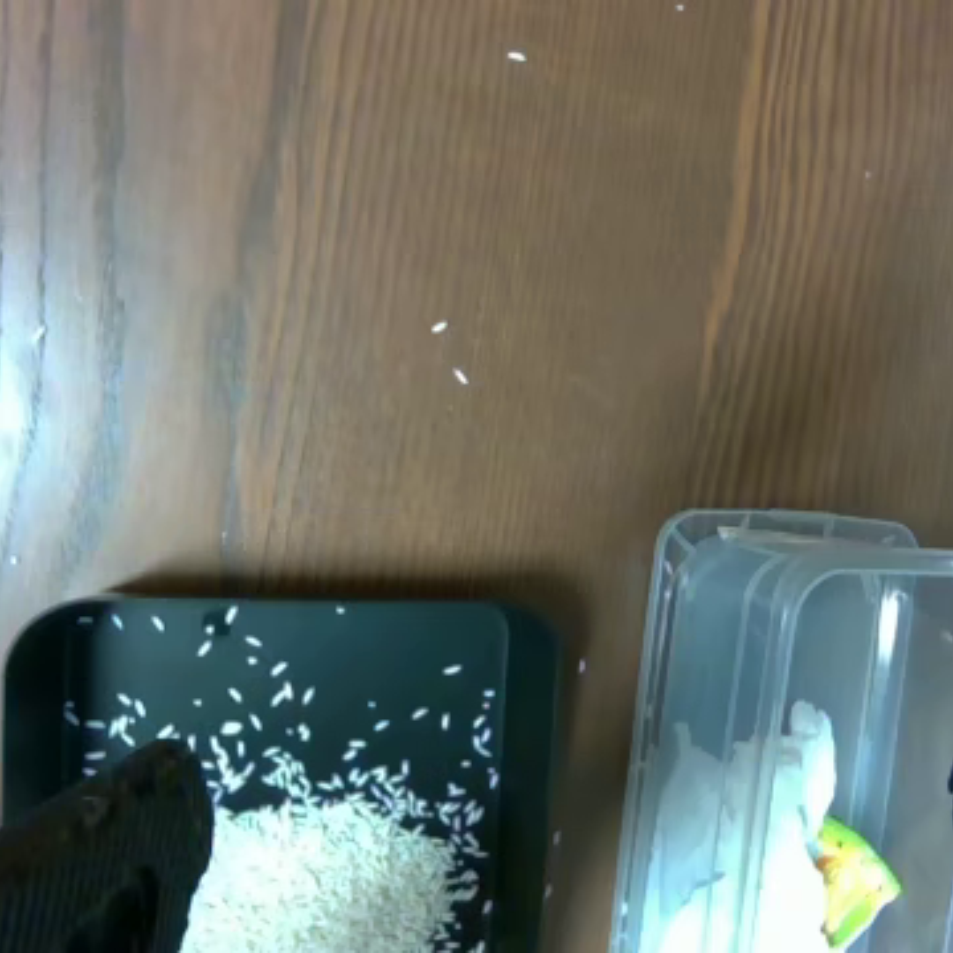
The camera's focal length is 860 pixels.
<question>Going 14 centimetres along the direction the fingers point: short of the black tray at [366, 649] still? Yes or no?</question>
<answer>yes</answer>
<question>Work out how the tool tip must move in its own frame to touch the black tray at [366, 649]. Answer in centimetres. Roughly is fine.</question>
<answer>left by 8 centimetres, then down by 14 centimetres, then forward by 21 centimetres</answer>
